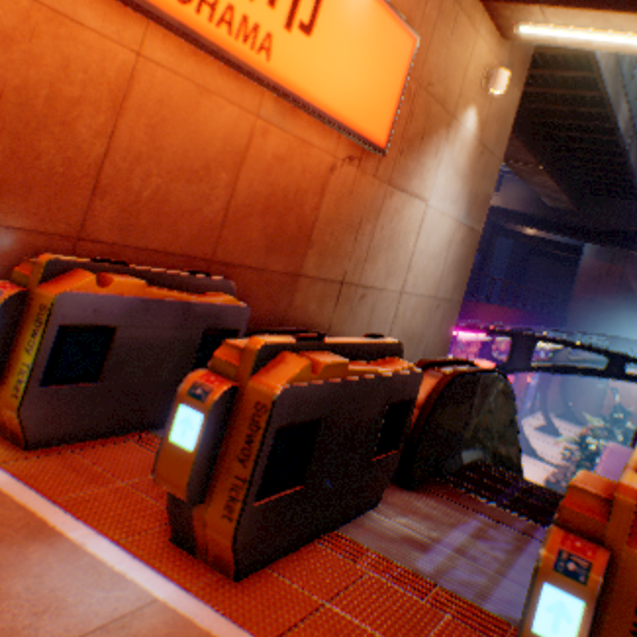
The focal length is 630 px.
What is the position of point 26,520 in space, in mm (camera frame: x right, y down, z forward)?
(-1473, 1000, 3747)

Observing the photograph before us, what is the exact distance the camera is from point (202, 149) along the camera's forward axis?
18.7 ft

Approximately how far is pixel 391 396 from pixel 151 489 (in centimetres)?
165

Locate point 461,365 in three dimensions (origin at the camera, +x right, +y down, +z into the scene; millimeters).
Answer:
(1569, 472, 6734)

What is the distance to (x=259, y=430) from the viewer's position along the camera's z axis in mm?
3420

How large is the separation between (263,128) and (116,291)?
97.2 inches

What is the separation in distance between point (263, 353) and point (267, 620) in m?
1.26

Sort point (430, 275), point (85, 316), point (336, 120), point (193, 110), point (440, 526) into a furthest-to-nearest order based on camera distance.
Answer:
point (430, 275), point (336, 120), point (193, 110), point (440, 526), point (85, 316)

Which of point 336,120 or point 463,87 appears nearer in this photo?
point 336,120

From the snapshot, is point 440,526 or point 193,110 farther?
point 193,110

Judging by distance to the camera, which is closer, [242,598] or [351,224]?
[242,598]

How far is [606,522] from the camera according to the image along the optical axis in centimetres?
251

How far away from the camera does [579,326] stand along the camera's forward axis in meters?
46.2

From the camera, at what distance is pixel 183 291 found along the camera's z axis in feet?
17.8

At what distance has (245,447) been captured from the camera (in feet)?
11.3

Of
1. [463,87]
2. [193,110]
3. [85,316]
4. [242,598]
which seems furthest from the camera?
[463,87]

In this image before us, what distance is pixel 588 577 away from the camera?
2406mm

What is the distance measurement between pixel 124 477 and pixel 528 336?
1661cm

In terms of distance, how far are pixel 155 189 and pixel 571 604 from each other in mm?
4380

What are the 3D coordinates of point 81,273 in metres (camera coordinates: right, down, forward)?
(-1.55, -0.35, 4.50)

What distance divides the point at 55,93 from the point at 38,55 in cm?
27

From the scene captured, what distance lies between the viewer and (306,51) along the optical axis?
606 centimetres

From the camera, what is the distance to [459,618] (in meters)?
3.75
